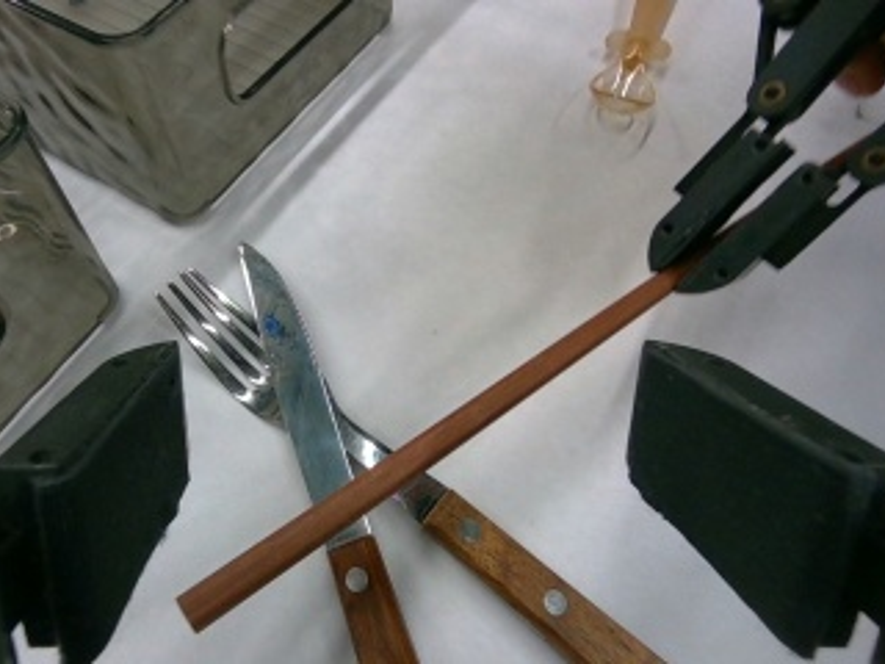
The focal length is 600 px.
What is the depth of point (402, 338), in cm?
19.8
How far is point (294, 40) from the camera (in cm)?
21.8
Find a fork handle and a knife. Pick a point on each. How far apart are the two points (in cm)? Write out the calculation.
Fork handle: at (582, 629), depth ≈ 14.7 cm
Knife: at (377, 629), depth ≈ 14.7 cm
Gap in the image plane ≈ 5.1 cm
Depth gap = 14.7 − 14.7 = 0.0 cm
Total distance = √(gap in the image plane² + depth gap²) = √(5.1² + 0.0²) = 5.1 cm
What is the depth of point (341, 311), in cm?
20.3
